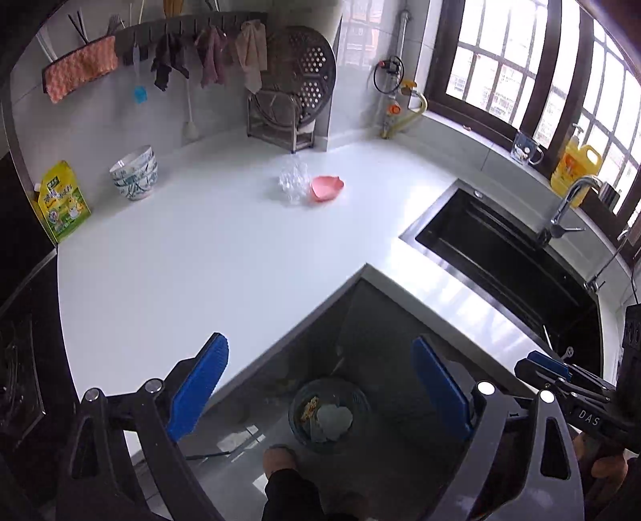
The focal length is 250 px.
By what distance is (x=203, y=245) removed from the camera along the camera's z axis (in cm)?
37.4

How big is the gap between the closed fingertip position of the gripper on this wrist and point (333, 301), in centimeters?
23.5

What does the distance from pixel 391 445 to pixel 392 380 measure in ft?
1.695

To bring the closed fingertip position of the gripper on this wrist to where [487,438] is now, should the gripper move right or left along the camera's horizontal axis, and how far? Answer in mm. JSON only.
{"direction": "right", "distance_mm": 47}

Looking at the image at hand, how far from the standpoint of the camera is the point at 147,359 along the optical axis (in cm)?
24.1

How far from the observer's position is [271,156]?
0.598m

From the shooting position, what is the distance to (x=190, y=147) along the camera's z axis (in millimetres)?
572

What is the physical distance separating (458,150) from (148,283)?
897 millimetres

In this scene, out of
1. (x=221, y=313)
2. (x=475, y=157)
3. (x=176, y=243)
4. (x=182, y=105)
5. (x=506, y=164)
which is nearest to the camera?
(x=221, y=313)

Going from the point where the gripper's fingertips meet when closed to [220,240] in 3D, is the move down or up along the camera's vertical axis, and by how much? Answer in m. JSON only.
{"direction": "up", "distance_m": 0.081}

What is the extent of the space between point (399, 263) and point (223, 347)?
339 millimetres

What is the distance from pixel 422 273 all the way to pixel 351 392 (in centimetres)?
58.5

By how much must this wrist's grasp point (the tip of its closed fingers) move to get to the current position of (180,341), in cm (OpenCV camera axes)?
(-17.9, 5.8, 13.6)

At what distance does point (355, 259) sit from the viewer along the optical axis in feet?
1.266

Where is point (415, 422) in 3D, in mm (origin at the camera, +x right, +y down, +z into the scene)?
(308, 502, 641)

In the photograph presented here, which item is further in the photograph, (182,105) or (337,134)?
(337,134)

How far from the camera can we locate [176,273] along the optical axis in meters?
0.332

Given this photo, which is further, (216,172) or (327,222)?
(216,172)

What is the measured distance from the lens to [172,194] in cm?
46.3

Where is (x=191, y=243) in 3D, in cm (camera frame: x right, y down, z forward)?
(-21.8, -4.3, 37.4)

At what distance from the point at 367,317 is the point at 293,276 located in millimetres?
214

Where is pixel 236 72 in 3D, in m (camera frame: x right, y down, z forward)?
(-0.241, -0.565, 0.510)

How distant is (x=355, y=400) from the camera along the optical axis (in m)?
0.774

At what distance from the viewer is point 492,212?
22.83 inches

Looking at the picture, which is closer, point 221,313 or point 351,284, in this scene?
point 221,313

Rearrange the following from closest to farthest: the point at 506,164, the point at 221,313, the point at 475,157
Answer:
1. the point at 221,313
2. the point at 506,164
3. the point at 475,157

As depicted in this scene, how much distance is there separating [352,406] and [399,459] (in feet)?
1.194
